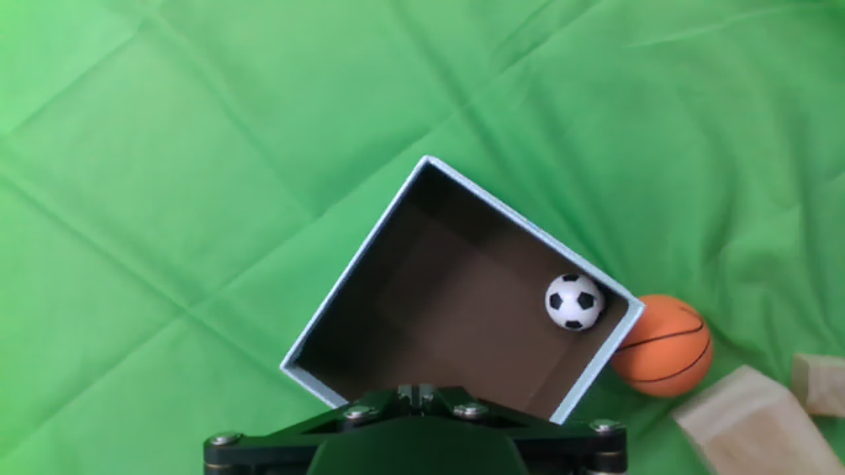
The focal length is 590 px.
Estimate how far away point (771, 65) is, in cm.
37.8
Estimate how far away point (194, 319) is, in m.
0.418
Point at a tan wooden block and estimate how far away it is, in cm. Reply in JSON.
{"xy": [753, 433], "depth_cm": 33.3}
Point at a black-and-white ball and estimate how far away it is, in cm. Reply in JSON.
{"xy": [573, 294], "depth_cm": 35.7}
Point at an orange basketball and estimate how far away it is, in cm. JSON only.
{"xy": [662, 360], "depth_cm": 33.4}
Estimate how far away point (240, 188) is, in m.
0.413
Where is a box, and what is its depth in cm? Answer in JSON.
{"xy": [429, 318], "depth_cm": 39.8}
